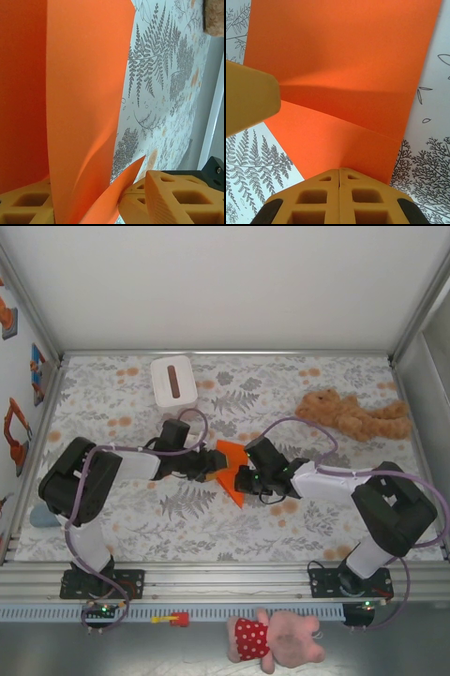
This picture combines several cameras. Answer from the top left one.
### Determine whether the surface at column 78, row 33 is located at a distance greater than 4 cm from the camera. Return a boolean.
True

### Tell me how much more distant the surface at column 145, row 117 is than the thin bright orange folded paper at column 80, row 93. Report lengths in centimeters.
12.0 cm behind.

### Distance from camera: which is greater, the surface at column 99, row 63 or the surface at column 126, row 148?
It's the surface at column 126, row 148.

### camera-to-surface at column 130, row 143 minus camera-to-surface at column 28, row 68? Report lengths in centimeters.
Close to 11.8 cm.

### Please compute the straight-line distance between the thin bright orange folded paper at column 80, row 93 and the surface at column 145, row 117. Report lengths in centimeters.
roughly 13.2 cm

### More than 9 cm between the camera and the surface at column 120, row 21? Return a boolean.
True

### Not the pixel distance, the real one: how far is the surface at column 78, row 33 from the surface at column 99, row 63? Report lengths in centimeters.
Roughly 2.8 cm in a straight line.

